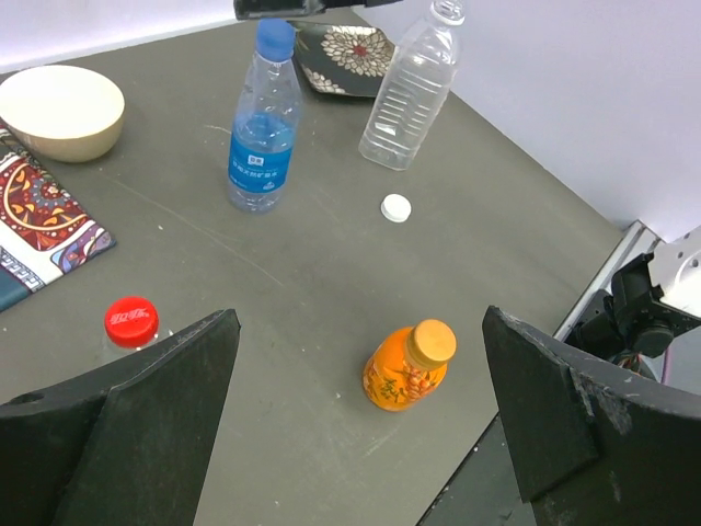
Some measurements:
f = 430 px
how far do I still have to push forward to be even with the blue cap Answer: 11.5 in.
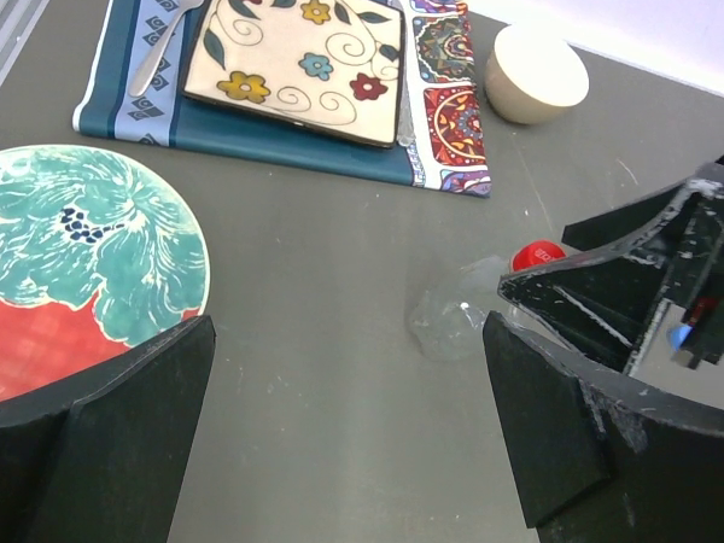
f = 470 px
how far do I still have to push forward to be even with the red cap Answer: 4.2 in.
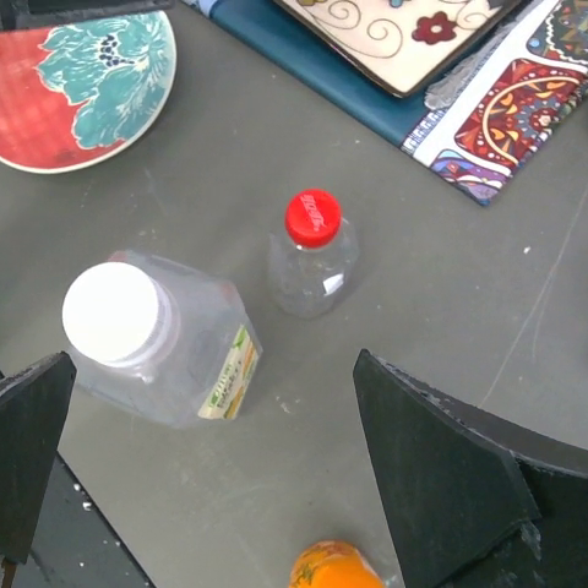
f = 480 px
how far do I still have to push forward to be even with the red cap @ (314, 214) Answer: 4.6 in.
